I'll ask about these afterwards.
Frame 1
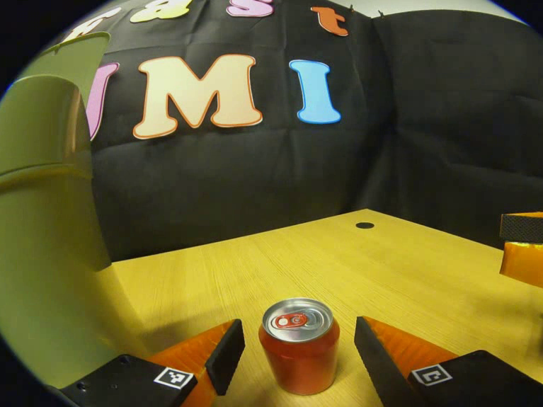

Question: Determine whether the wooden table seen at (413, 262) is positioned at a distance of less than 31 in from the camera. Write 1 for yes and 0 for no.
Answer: 1

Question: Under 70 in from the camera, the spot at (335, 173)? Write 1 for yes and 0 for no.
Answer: 1

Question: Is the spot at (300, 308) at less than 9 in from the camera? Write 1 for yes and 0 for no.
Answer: 1

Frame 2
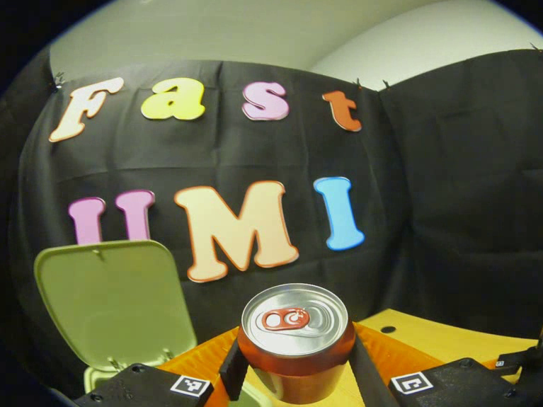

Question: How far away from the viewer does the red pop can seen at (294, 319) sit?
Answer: approx. 3.4 in

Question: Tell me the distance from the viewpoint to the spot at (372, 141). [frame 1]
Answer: approx. 29.7 in

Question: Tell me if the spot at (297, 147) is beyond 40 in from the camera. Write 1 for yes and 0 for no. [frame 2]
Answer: 0

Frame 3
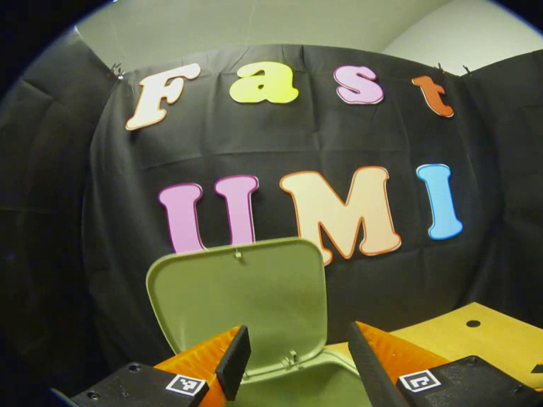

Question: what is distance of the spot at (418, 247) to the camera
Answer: approx. 23.2 in

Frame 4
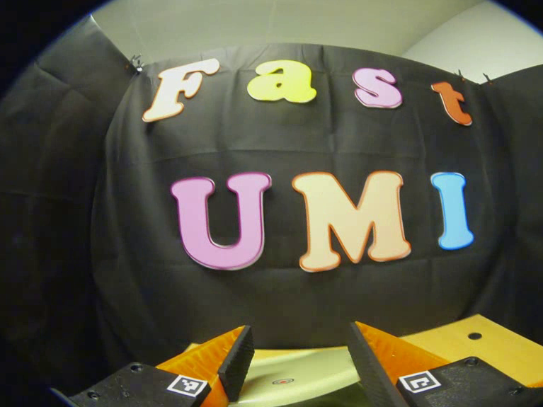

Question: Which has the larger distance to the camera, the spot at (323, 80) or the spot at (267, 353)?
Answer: the spot at (323, 80)

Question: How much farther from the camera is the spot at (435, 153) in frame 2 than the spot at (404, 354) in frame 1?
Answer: 27.2 in

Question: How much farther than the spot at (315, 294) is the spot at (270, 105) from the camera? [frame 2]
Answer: approx. 27.3 in

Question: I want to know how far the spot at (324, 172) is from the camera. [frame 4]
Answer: approx. 24.0 in

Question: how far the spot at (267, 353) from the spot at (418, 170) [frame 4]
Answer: approx. 31.8 in

